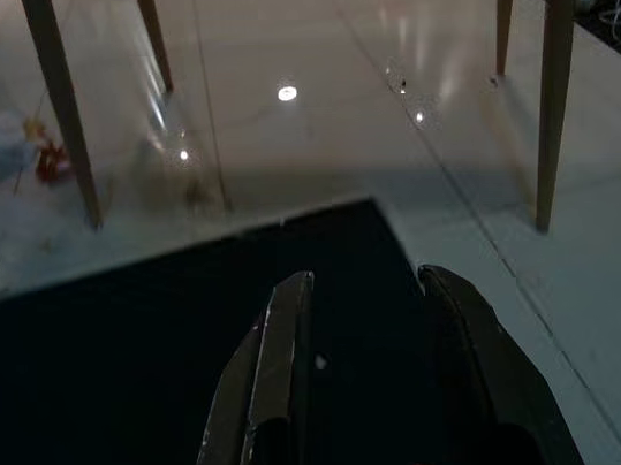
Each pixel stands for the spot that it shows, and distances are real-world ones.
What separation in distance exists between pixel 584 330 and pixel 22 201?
4.344 feet

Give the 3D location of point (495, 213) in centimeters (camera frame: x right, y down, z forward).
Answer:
(41.6, -4.3, 103.7)

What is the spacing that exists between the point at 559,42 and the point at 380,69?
78.2 centimetres

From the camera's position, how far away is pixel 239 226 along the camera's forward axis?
1.090 metres

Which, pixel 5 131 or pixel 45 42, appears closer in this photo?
pixel 45 42

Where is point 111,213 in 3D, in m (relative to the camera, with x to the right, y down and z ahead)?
(-0.487, -0.048, 1.171)

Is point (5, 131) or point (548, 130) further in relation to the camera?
point (5, 131)

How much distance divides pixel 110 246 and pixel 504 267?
0.866 meters

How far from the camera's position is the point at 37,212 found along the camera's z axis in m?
1.205

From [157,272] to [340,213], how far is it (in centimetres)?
42.0

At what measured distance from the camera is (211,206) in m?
1.146

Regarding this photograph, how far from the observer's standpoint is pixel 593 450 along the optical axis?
71.9 centimetres

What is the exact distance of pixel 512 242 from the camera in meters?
0.980

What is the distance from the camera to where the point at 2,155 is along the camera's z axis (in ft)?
4.315

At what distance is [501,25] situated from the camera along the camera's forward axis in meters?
1.246

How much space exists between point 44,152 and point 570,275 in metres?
1.337

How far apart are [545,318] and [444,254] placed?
22.6 centimetres

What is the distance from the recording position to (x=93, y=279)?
1.034m

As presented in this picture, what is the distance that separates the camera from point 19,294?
1.034 metres

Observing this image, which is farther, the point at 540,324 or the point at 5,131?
the point at 5,131

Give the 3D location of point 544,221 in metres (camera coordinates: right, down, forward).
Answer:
(0.494, -0.023, 0.971)
